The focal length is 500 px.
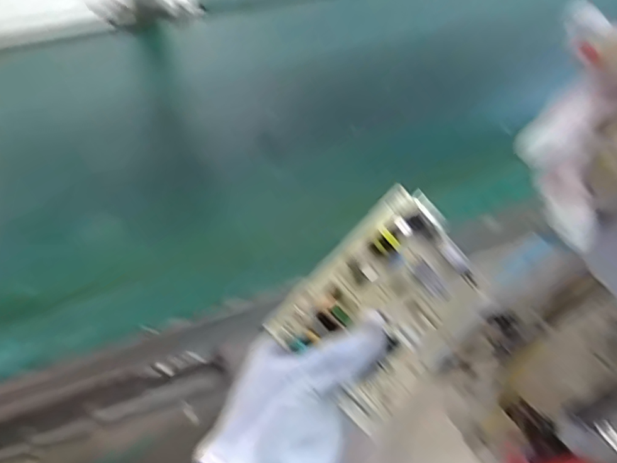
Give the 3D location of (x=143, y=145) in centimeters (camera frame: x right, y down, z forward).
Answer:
(-21.2, -11.0, 64.8)

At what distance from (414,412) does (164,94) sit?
1.623 feet

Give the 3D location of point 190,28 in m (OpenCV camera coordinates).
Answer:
(-0.152, -0.261, 0.646)

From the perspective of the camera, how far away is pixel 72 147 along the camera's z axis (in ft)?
2.04

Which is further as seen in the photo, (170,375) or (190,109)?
(190,109)

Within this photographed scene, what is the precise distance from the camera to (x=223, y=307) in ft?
1.32

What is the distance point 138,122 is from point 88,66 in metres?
0.09

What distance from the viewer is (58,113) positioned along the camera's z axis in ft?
2.02

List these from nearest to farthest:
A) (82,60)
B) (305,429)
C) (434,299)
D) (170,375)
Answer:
1. (305,429)
2. (434,299)
3. (170,375)
4. (82,60)

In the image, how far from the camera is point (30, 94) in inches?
23.78

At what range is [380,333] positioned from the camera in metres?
0.30

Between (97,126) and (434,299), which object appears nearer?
(434,299)

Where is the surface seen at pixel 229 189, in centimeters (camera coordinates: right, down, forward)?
(-10.6, -5.7, 67.9)

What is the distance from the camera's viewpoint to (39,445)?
446mm

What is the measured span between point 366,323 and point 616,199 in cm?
14.9

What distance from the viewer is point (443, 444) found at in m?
0.56

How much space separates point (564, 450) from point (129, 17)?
750mm

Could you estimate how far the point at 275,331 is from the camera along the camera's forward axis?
318 mm

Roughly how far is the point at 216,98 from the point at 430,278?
43.1cm

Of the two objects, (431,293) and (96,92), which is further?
(96,92)

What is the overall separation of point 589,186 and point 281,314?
18.8cm

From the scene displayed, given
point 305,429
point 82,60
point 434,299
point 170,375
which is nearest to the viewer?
point 305,429

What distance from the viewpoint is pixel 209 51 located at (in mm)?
656
